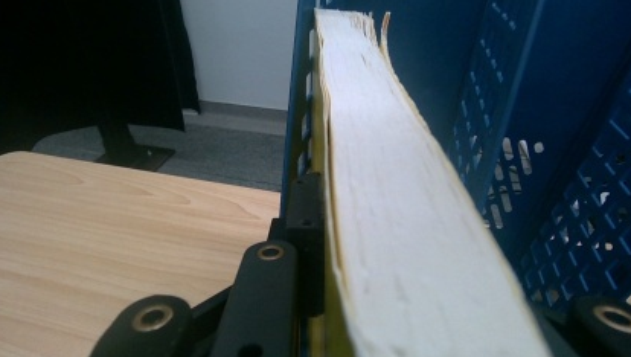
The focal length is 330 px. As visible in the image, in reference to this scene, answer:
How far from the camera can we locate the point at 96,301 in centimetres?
27.5

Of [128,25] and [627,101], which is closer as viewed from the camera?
[627,101]

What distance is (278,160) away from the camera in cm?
157.1

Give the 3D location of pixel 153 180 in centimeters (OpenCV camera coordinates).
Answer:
(-19.9, 0.3, 40.7)

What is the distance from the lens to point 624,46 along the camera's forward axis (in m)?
0.184

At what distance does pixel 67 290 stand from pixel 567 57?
1.345 feet

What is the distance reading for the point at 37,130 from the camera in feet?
4.106

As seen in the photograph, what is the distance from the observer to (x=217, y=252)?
319 millimetres

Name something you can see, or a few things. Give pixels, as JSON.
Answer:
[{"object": "yellow-covered book", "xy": [407, 226]}]

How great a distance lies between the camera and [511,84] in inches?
4.66

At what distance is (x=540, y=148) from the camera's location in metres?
0.230

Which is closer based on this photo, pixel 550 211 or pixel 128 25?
pixel 550 211

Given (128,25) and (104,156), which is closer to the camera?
(128,25)

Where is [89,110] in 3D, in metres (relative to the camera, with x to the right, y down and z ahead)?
(-0.930, -0.279, 1.358)

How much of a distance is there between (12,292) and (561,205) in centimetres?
43.7

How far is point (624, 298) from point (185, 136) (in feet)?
5.971

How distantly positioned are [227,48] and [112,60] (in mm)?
584

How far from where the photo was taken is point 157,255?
31.5cm
